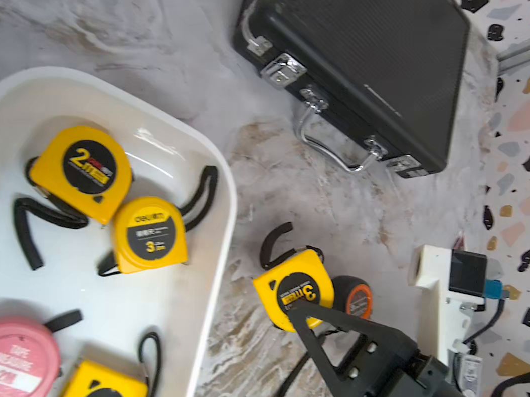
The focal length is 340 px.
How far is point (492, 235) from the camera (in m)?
0.653
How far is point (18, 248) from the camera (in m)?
0.240
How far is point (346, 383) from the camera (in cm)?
23.7
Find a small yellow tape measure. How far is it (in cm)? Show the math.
Pixel: (80, 168)
Edges: (64, 202), (108, 135)
Size in pixels = √((108 - 64)² + (202 - 135)²) = 80 px
Real size ≈ 5.5 cm
Depth = focal length × real size / size in pixels = 340 × 5.5 / 80 = 23.4 cm
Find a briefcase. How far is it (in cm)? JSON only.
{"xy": [351, 31], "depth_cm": 32.7}
